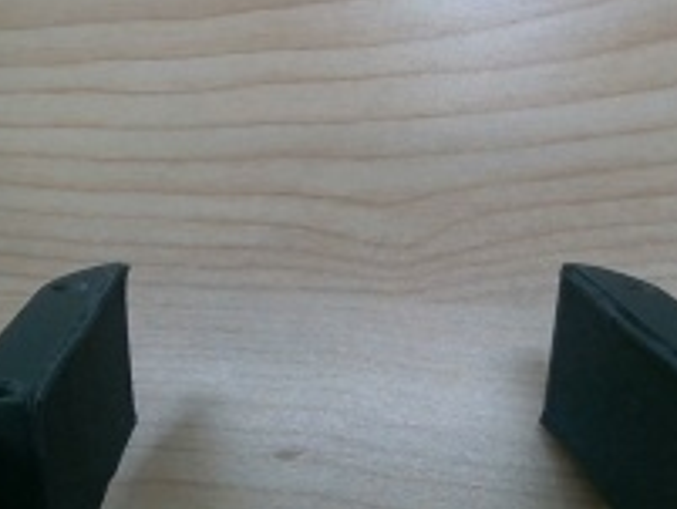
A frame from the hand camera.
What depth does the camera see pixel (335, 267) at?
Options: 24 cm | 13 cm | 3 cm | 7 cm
13 cm
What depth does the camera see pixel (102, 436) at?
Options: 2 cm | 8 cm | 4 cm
8 cm
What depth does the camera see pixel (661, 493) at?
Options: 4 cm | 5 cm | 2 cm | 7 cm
7 cm
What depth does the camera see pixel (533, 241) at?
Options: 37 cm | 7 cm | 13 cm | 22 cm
13 cm
